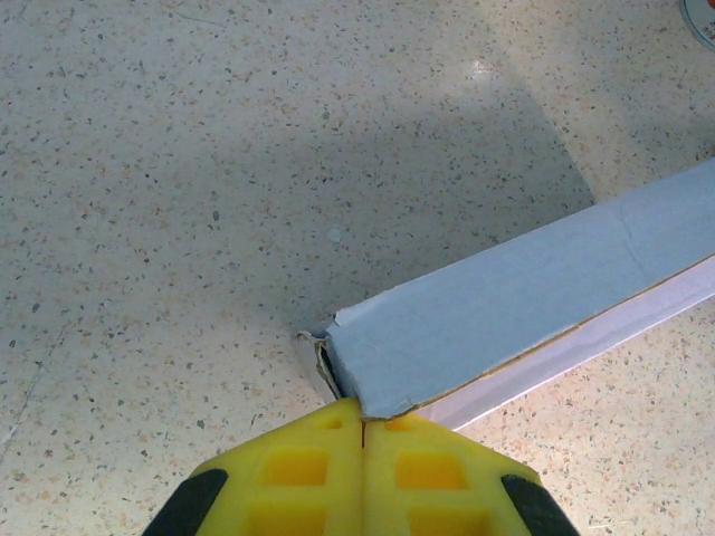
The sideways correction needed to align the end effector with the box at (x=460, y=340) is 0.8 inches right.
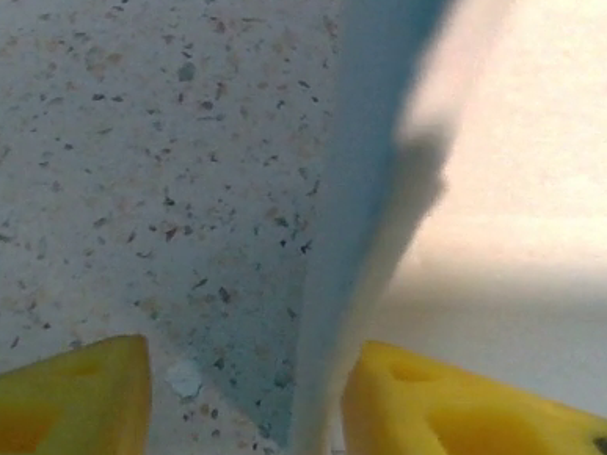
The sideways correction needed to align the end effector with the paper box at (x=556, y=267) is 2.3 inches right.
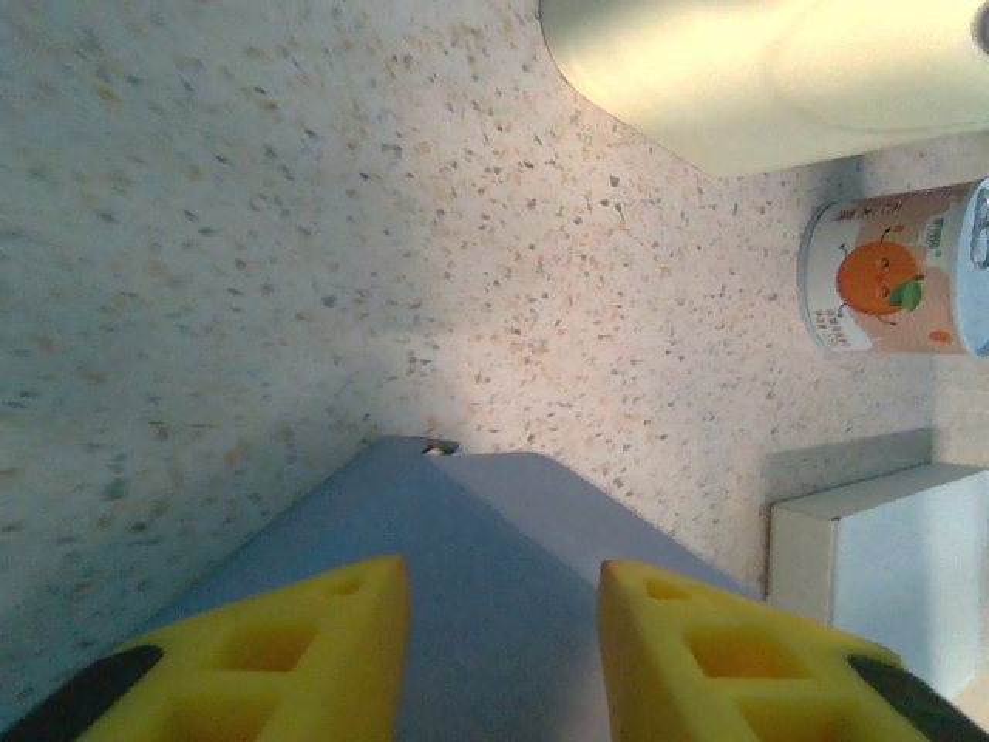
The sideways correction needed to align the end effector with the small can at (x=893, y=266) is 6.3 inches right.
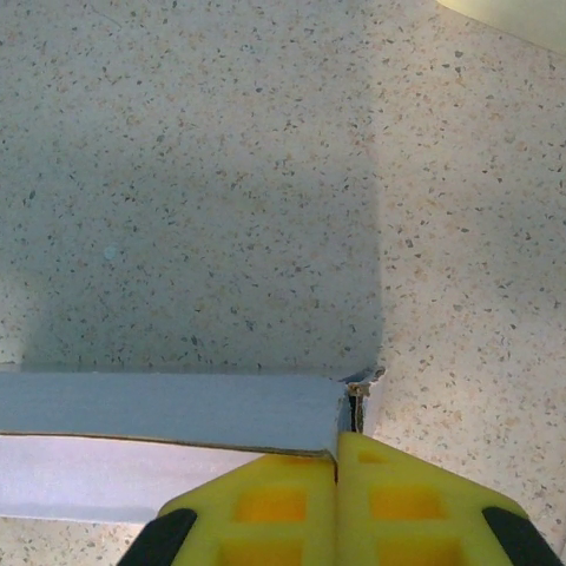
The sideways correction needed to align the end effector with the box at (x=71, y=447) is 2.3 inches left.
